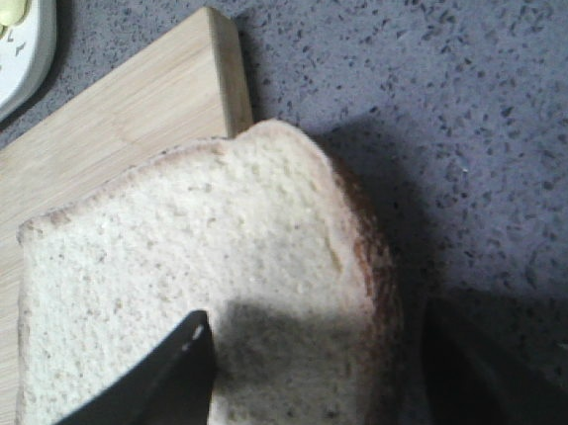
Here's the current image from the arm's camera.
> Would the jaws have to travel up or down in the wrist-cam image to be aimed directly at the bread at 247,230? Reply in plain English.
The answer is up.
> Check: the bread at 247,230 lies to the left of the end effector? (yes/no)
yes
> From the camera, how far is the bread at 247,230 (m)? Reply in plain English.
It's roughly 0.129 meters from the lens.
